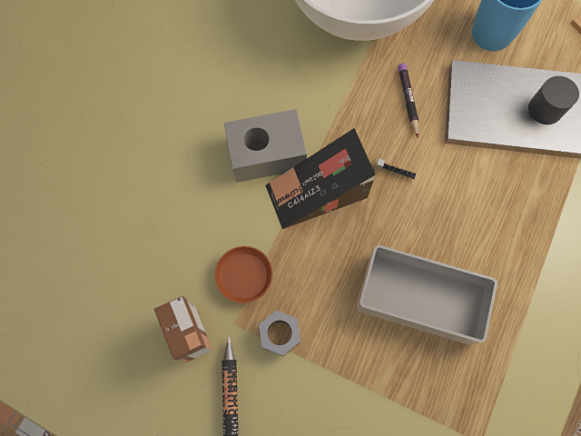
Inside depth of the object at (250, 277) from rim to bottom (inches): 0.4
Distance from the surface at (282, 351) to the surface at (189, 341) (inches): 3.7
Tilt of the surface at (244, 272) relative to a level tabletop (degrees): 0
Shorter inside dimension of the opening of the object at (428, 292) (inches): 2.4
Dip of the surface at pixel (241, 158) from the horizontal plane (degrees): 0
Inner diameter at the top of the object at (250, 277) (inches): 2.3
